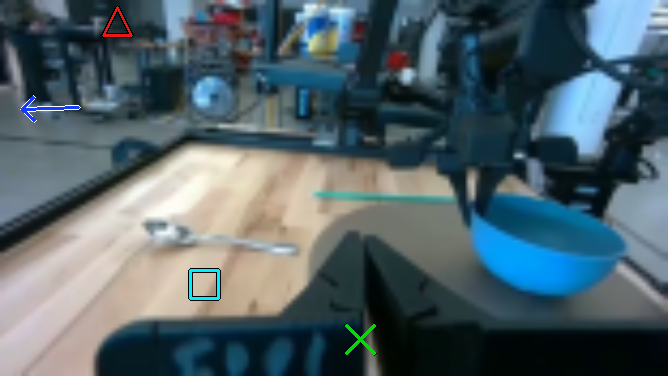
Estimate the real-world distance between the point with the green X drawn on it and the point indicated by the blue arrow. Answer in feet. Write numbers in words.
Thirteen feet.
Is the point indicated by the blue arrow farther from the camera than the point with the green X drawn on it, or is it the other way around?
The point indicated by the blue arrow.
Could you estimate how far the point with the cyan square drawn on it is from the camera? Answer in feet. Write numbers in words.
One foot.
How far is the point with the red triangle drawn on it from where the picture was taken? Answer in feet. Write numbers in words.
Eleven feet.
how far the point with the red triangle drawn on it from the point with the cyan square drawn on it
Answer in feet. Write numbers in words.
Thirteen feet.
